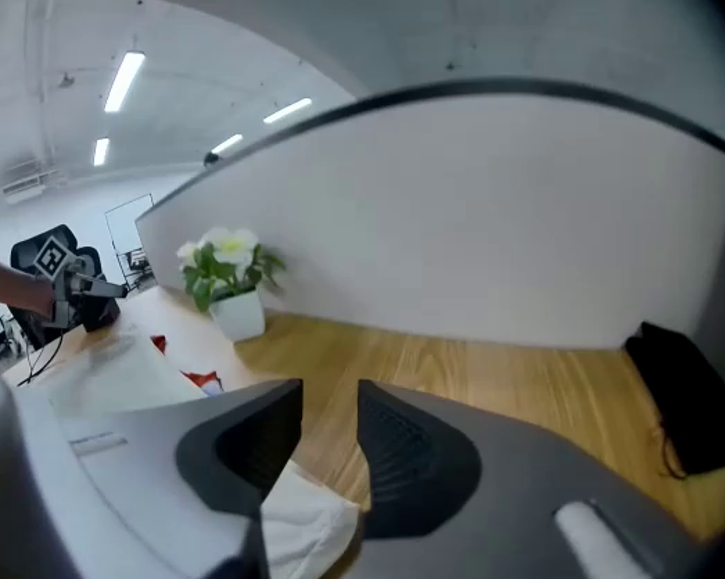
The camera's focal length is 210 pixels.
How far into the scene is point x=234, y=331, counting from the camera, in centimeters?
About 24.2 cm
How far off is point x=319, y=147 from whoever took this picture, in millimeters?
About 188 mm
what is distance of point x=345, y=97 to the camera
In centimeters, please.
About 335.2 cm
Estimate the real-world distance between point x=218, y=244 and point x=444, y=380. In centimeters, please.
About 26.8 cm
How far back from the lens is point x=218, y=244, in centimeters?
About 19.3 cm
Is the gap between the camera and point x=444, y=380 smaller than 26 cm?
Yes
